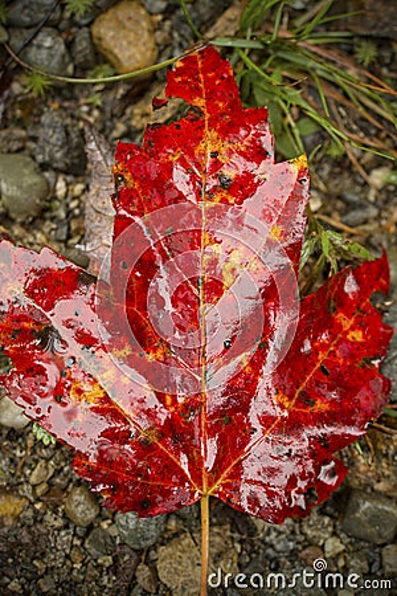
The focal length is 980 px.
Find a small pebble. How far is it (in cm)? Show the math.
Position in the image: (139, 529)
Endpoints: (118, 527), (162, 531)
Size in the image = √((162 - 118)² + (531 - 527)²) = 44 px
True size ≈ 1.0 cm
Depth = focal length · true size / size in the image = 980 · 1.0 / 44 = 22.3 cm
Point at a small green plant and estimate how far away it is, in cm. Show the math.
Position in the image: (327, 252)
Endpoints: (301, 254), (368, 250)
Size in the image = √((368 - 301)² + (254 - 250)²) = 67 px
True size ≈ 1.6 cm
Depth = focal length · true size / size in the image = 980 · 1.6 / 67 = 23.4 cm
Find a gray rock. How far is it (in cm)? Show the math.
Position in the image: (60, 143)
Endpoints: (46, 110), (73, 172)
Size in the image = √((73 - 46)² + (172 - 110)²) = 68 px
True size ≈ 1.8 cm
Depth = focal length · true size / size in the image = 980 · 1.8 / 68 = 25.9 cm
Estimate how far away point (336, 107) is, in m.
0.27
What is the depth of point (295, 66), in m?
0.26
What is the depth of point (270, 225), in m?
0.20
